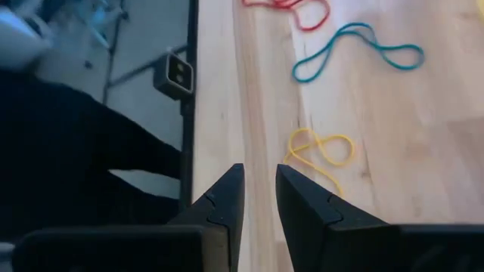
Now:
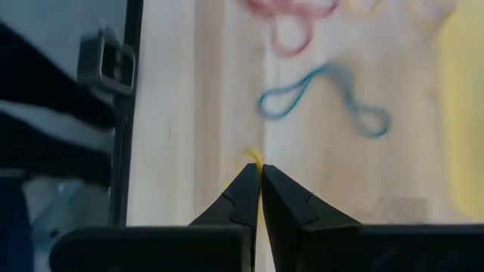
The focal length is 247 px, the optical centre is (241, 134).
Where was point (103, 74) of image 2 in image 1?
[170, 79]
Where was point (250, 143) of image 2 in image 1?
[289, 107]
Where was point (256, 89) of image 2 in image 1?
[288, 64]
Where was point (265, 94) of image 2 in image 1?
[296, 65]
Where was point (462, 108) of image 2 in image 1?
out of view
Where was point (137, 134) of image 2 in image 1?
[198, 125]
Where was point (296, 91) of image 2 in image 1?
[323, 54]
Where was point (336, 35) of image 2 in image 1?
[352, 0]
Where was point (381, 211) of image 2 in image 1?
[437, 138]
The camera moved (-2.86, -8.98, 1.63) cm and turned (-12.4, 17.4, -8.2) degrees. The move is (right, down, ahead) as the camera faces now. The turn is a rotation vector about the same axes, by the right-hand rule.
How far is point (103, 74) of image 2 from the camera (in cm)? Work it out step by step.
Same point in image 1: (170, 79)
Lens distortion: small
With the camera's turn undone = (170, 79) rotated by (12.4, -17.4, 8.2) degrees = (82, -14)
Disparity in y = -14 − 74 = -88 px
Pixels from centre = -14 − 134 = -148 px
Depth = (focal length × move down − pixels from centre × move ahead) ÷ disparity = (247 × (-8.98) − (-148) × 1.63) ÷ (-88) = (-2218.06 − (-241.24)) ÷ (-88) = -1976.82 ÷ (-88) = 22.5 cm
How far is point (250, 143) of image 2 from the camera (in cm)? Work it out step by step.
Same point in image 1: (289, 107)
Lens distortion: small
With the camera's turn undone = (289, 107) rotated by (12.4, -17.4, 8.2) degrees = (221, 53)
Disparity in y = 53 − 143 = -90 px
Pixels from centre = 53 − 134 = -81 px
Depth = (focal length × move down − pixels from centre × move ahead) ÷ disparity = (247 × (-8.98) − (-81) × 1.63) ÷ (-90) = (-2218.06 − (-132.03)) ÷ (-90) = -2086.03 ÷ (-90) = 23.2 cm
